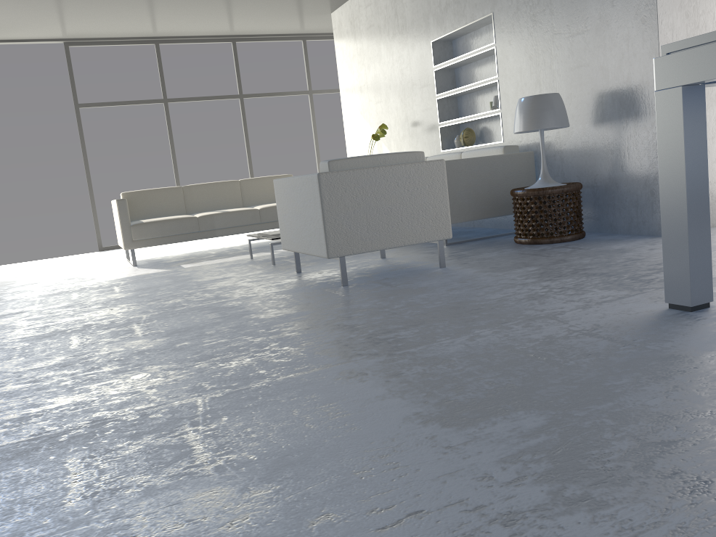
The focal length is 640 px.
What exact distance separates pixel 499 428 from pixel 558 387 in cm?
27

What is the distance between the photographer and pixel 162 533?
1.09 metres

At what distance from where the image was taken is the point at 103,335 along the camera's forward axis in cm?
278

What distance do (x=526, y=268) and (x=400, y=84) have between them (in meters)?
3.69

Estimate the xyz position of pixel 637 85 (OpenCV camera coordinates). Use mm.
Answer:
(1657, -1085, 3813)

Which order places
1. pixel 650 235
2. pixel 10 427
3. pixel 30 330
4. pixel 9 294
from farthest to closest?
pixel 9 294 → pixel 650 235 → pixel 30 330 → pixel 10 427

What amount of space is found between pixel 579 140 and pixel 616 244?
93 centimetres

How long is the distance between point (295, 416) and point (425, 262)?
2399mm

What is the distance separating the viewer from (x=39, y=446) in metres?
1.55

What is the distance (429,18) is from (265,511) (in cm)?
539

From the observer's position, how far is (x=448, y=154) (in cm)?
538

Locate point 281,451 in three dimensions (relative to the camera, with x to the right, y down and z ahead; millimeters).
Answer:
(-162, 388, 1364)

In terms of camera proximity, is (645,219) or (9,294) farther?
(9,294)

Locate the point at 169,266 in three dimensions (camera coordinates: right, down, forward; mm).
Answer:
(-1538, -15, 5248)

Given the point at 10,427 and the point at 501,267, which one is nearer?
the point at 10,427

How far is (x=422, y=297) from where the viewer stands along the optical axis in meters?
2.81

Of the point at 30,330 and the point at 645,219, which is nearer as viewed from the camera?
the point at 30,330

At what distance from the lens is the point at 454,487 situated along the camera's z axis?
3.71 feet

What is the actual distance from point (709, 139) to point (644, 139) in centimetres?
41

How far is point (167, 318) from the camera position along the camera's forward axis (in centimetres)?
300

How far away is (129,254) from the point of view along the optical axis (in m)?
6.94

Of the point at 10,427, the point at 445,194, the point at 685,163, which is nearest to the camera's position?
the point at 10,427

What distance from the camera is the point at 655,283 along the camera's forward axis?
8.45ft
